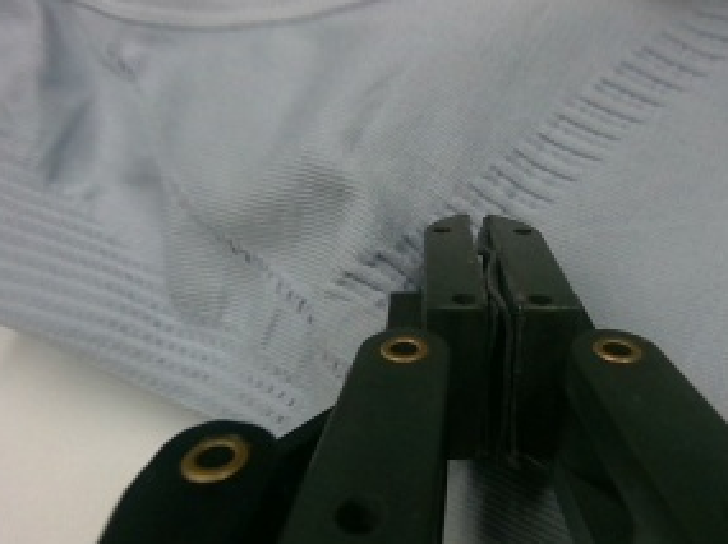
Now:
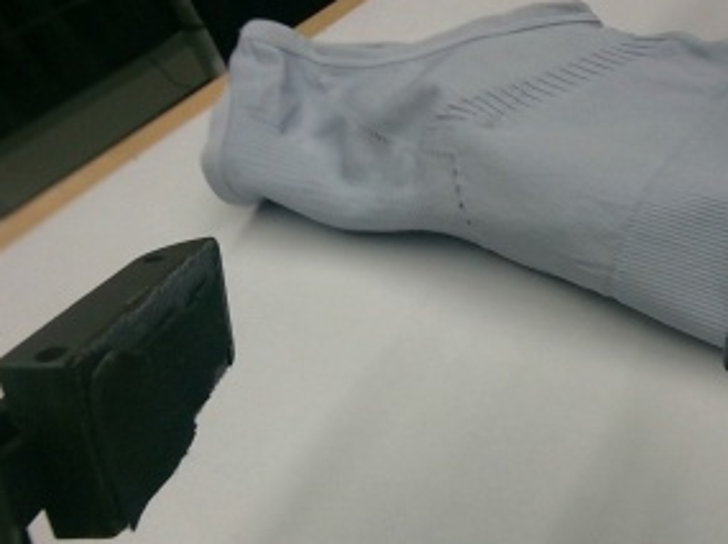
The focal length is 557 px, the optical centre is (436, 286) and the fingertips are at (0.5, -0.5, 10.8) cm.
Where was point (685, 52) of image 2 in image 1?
out of view
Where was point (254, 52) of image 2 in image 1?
out of view
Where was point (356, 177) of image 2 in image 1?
[201, 323]
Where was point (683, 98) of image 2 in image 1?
out of view
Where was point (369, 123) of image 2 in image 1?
[207, 211]
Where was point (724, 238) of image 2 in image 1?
out of view
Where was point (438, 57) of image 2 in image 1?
[342, 27]
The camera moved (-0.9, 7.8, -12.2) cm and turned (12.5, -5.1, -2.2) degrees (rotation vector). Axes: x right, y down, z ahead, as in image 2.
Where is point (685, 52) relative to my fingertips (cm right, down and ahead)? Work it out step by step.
Match in image 1: out of view, so can't triangulate
Depth ≈ 25.1 cm
Right of the camera ≈ 11.3 cm
Down from the camera ≈ -10.7 cm
From the fingertips = (right, down, depth) - fingertips = (11.3, -10.7, 25.1) - (0.5, -0.5, 10.8) = (10.8, -10.2, 14.3) cm
Would the fingertips close on that exact spot? no
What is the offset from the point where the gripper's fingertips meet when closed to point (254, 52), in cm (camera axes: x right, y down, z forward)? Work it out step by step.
Match in image 1: out of view, so can't triangulate
Depth ≈ 29.5 cm
Right of the camera ≈ -9.8 cm
Down from the camera ≈ -12.5 cm
From the fingertips = (right, down, depth) - fingertips = (-9.8, -12.5, 29.5) - (0.5, -0.5, 10.8) = (-10.3, -12.0, 18.7) cm
Would the fingertips close on that exact spot? no
